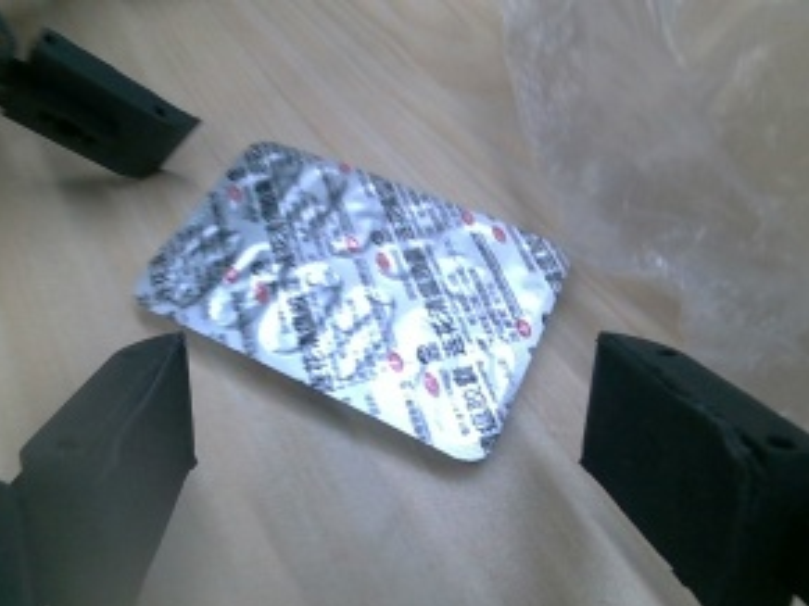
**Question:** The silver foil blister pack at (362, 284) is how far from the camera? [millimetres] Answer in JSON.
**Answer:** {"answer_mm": 141}

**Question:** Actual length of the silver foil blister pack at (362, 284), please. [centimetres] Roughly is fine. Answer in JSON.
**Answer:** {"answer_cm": 9}

